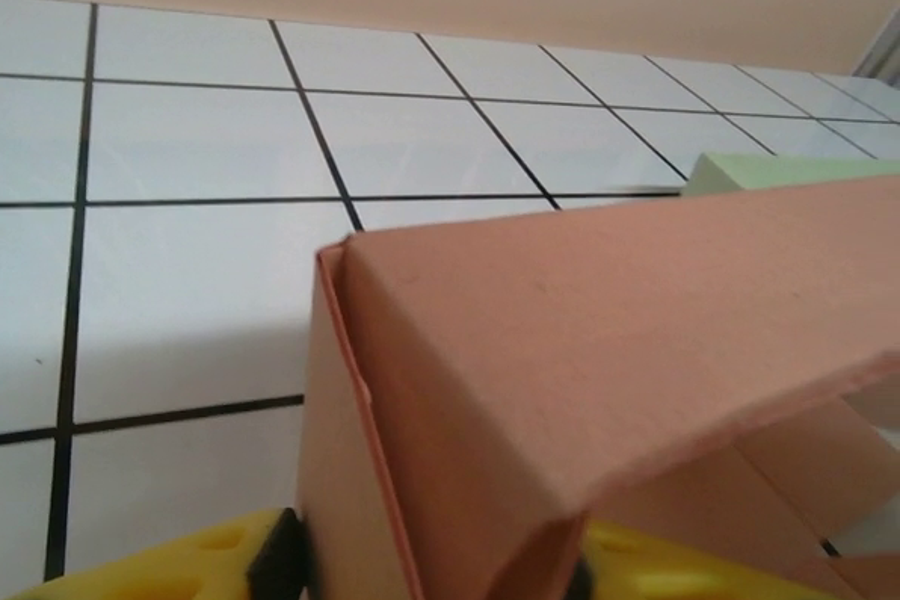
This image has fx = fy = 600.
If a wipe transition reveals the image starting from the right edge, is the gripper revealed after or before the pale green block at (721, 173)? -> after
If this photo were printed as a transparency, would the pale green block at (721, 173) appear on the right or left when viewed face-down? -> left
